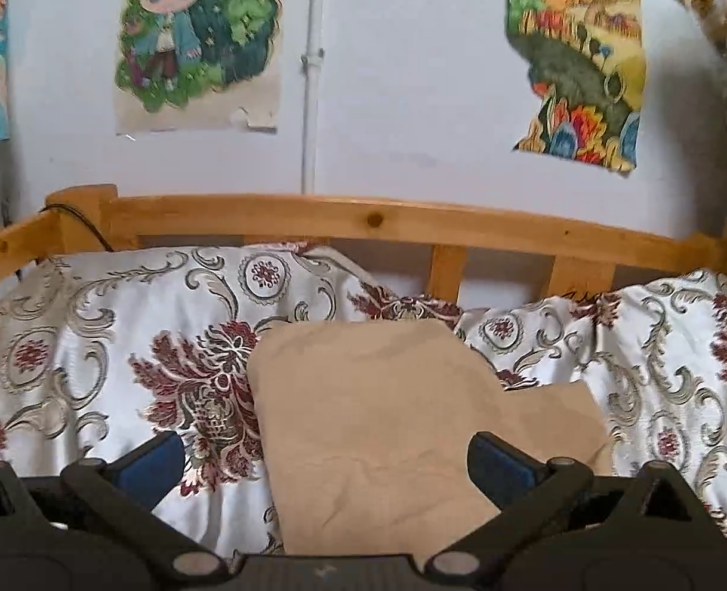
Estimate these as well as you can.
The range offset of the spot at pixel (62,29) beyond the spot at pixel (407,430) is 16.5 cm.
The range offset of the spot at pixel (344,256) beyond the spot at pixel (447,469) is 32.1 cm.
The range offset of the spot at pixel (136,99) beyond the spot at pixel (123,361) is 20.1 cm.
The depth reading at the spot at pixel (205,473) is 32.8 cm.
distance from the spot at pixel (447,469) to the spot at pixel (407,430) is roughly 4.4 cm
